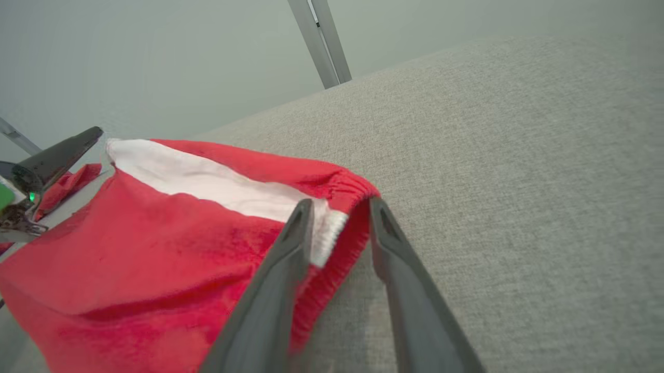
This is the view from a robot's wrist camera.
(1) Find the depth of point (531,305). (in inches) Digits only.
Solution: 3.7
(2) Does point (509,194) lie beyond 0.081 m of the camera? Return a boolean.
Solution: True
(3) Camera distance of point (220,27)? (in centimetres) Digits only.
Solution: 55.6
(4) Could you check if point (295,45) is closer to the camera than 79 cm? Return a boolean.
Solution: True
